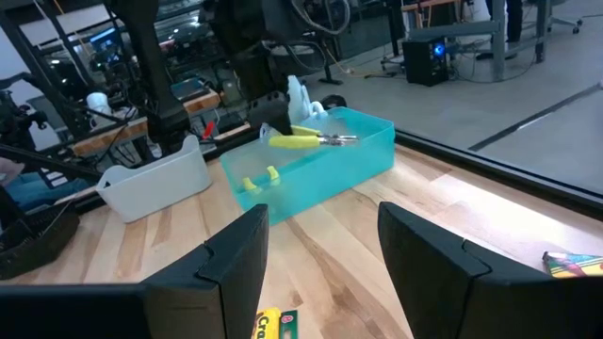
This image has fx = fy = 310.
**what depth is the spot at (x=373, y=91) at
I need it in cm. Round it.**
Approx. 381 centimetres.

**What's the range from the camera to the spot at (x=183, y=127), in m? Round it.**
Approx. 0.71 metres.

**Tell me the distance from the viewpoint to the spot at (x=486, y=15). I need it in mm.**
Approx. 2968 millimetres.

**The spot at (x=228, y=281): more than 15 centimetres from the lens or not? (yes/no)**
No.

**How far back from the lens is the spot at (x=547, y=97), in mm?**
Approx. 2360 millimetres.

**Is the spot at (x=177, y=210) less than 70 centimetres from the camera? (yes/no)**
Yes.

